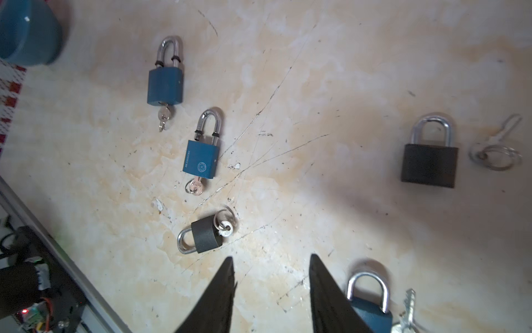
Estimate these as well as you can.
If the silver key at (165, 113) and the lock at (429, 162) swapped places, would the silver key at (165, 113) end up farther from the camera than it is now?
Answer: no
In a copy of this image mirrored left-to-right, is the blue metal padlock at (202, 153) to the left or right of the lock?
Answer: right
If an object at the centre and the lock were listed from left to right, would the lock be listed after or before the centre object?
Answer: after
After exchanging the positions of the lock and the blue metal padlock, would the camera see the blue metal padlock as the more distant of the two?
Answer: no
